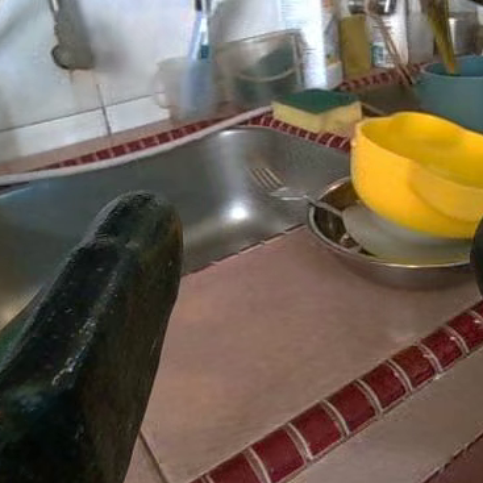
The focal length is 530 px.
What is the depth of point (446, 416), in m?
0.27
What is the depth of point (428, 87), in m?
0.39
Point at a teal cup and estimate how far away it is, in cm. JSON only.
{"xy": [479, 98], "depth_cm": 37.5}
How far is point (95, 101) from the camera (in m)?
0.69
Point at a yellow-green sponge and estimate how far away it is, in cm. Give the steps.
Position in the image: (316, 111)
Edge pixels: (271, 104), (362, 116)
Apparent size = sqrt((362 - 271)^2 + (116 - 104)^2) = 92 px
Real size: about 11.6 cm
Depth = focal length * real size / apparent size = 530 * 11.6 / 92 = 66.8 cm
